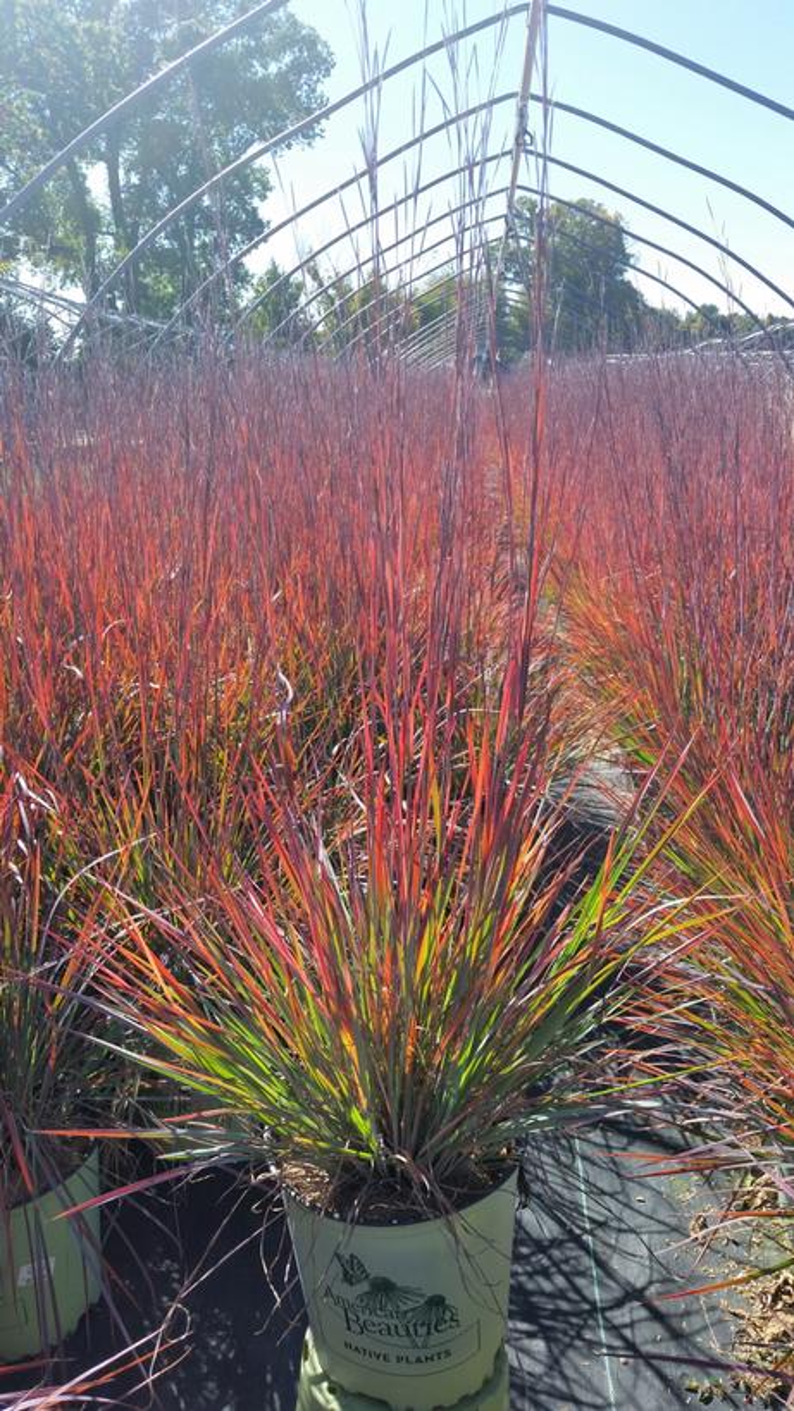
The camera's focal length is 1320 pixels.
the ornamental grass plant located at x=398, y=852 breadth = 0.5 m.
real length of the pot rim located at x=402, y=1222 = 0.2 m.
Euclidean the ornamental grass plant located at x=398, y=852–the pot rim located at x=402, y=1222 = 0.3 m.
